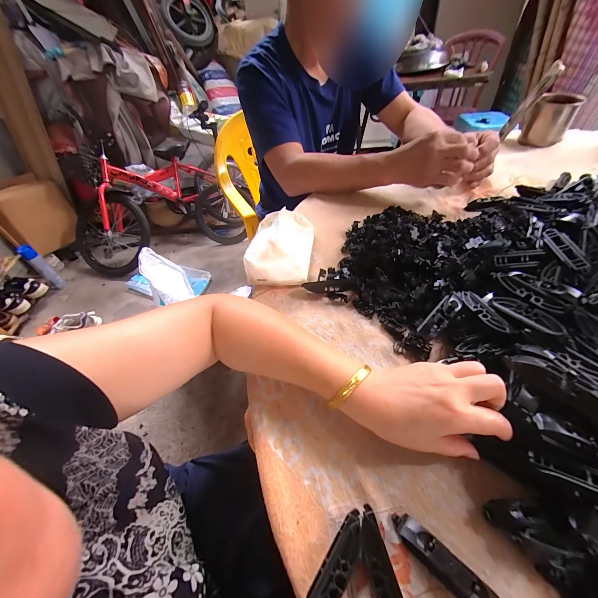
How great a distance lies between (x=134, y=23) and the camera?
1131 mm

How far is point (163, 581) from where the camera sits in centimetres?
19.7

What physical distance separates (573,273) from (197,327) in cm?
42.5

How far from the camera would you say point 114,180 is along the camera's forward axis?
1426mm

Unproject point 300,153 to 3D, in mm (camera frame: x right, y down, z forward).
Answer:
(2, -315, 581)

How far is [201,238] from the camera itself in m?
1.698

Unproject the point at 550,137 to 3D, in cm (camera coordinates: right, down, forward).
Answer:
(59.0, -37.8, 62.7)

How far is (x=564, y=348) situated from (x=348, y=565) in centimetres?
26.6

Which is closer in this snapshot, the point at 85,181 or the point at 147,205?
the point at 85,181

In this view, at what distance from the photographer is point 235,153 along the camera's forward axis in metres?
1.111

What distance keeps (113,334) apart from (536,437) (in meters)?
0.371

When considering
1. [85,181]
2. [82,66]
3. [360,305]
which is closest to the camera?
[360,305]

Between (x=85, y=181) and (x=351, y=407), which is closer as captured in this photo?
(x=351, y=407)

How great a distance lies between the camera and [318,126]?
701 millimetres

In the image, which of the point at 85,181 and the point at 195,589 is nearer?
the point at 195,589

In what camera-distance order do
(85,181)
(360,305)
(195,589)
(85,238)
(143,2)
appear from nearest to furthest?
(195,589) < (360,305) < (143,2) < (85,181) < (85,238)

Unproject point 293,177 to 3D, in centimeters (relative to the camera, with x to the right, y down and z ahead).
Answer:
(-1.3, -26.9, 59.1)

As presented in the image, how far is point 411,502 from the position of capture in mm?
231

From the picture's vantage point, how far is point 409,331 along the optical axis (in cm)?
33.1

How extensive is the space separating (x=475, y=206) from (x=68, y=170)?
6.013 feet

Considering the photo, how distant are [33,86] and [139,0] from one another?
610 millimetres

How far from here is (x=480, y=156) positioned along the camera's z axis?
493 mm

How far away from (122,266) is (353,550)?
5.513 feet
